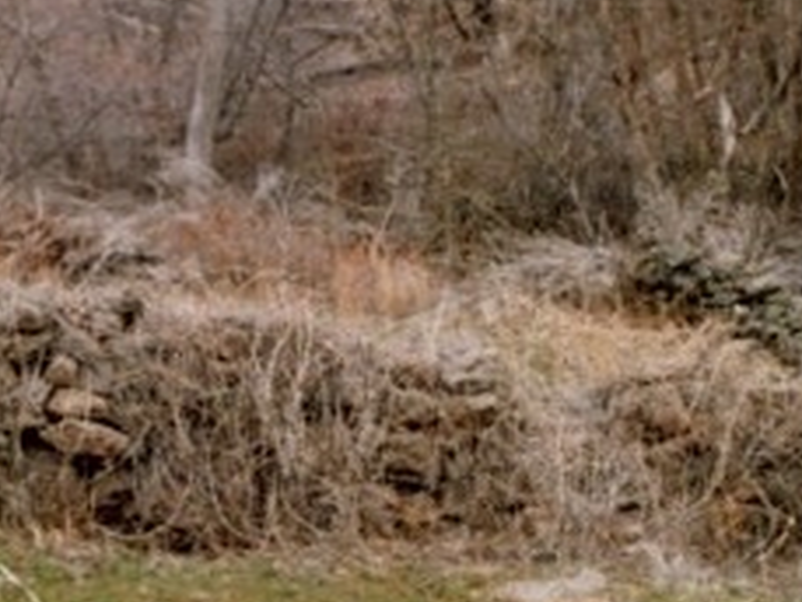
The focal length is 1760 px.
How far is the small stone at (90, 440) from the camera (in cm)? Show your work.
Edge pixels: (39, 432), (129, 446)
Physical span ≈ 34.5 cm
Span in pixels = √((129 - 39)² + (446 - 432)²) = 91 px
Distance from the camera = focal length × physical span / span in pixels = 1760 × 34.5 / 91 = 667.3 cm
